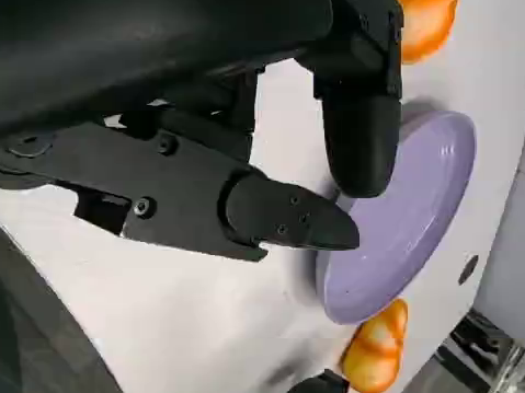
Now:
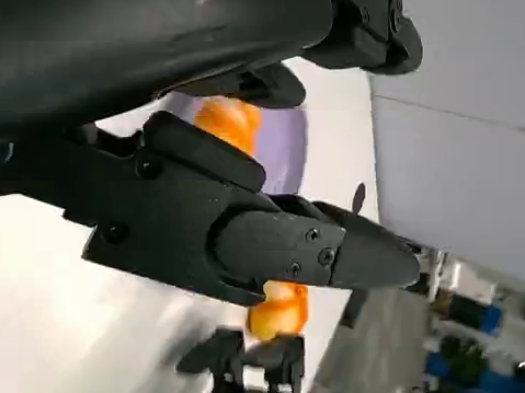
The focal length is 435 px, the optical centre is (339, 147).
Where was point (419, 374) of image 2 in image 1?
out of view
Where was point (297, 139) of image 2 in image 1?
[455, 195]
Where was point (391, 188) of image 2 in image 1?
[502, 270]
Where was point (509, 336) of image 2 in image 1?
out of view
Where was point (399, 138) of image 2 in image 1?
out of view
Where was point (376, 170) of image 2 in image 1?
[492, 246]
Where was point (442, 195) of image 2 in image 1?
out of view
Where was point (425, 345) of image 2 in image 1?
out of view
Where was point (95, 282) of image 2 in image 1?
[258, 272]
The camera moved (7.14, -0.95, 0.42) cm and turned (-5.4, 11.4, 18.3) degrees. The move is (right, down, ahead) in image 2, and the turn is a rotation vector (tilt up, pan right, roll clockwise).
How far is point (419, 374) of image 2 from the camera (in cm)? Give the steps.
In image 1: out of view, so can't triangulate
Depth by eye ~ 330.6 cm
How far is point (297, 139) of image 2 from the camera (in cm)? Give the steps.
In image 1: (455, 195)
Lens distortion: small
Corrected for the turn = (455, 195) rotated by (5.4, -11.4, -18.3) degrees = (369, 129)
Disparity in x = 369 - 297 = 72 px
Pixels from centre = 369 - 339 = 30 px
Depth = (focal length * move right - pixels from centre * move ahead) / disparity = (435 * 7.14 - 30 * 0.42) / 72 = (3105.9 - 12.6) / 72 = 3093.3 / 72 = 43.0 cm
